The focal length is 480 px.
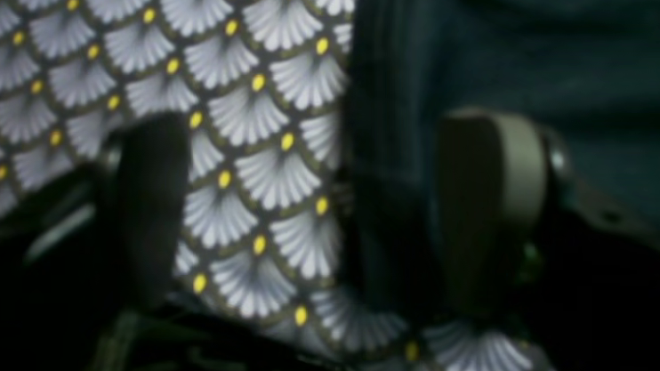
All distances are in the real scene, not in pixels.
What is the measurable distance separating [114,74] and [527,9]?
0.534ft

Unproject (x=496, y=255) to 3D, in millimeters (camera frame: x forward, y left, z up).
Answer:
(85, -29, -12)

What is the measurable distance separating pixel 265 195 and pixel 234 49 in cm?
6.1

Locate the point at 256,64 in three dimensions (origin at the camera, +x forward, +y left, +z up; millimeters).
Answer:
(189, 29, 48)

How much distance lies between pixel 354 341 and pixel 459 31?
0.372 feet

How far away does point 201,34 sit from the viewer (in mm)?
196

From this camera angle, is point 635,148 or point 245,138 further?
point 245,138

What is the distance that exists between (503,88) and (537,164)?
0.098 m

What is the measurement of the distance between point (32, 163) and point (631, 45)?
231 mm

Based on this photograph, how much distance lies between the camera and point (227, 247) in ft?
0.586

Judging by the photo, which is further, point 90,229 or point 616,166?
point 616,166

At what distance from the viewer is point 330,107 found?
18.2 centimetres

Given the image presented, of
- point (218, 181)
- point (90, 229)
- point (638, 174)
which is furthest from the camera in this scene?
point (218, 181)

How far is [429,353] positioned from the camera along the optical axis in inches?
6.31

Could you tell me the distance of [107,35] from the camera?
0.665 ft

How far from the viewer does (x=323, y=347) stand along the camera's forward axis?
0.551 feet

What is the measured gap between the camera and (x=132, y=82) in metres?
0.197

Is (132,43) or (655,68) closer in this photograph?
(655,68)

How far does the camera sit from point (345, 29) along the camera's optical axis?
0.186 meters

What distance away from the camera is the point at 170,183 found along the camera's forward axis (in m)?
0.105

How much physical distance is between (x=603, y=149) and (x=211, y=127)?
0.140 m

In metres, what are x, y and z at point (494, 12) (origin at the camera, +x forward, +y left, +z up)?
(0.169, -0.057, 0.060)

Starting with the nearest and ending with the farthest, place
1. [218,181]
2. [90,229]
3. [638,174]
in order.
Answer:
[90,229] → [638,174] → [218,181]
